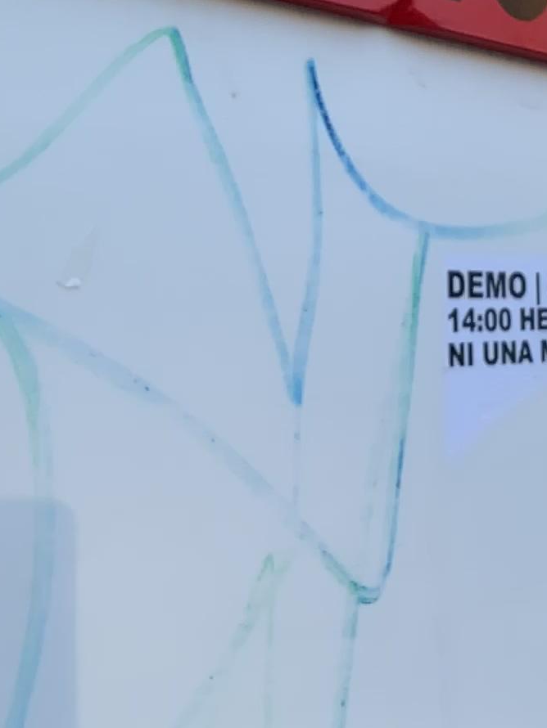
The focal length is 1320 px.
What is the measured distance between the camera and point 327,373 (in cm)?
86

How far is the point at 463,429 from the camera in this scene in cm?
94

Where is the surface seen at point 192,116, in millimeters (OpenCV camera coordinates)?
(-49, -150, 792)

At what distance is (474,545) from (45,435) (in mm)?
357

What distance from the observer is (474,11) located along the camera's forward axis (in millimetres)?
917

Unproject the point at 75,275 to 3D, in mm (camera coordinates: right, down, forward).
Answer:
(-110, -50, 744)

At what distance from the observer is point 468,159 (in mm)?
945

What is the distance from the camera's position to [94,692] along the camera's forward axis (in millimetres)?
761

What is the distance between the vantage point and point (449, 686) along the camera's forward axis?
942 millimetres

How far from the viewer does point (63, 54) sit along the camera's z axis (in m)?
0.73

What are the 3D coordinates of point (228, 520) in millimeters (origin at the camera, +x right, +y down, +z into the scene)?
(-26, 93, 817)

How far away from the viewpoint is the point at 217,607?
0.81m

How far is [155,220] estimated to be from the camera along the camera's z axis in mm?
779
